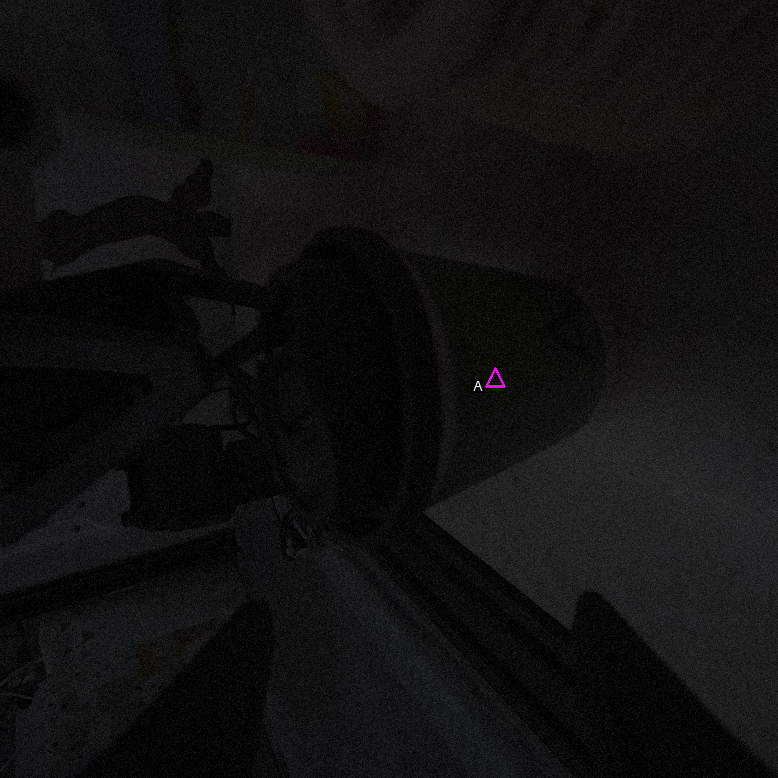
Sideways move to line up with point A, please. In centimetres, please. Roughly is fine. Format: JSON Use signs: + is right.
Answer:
{"right_cm": 2}
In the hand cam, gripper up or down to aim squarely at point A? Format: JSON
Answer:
{"value": "up"}
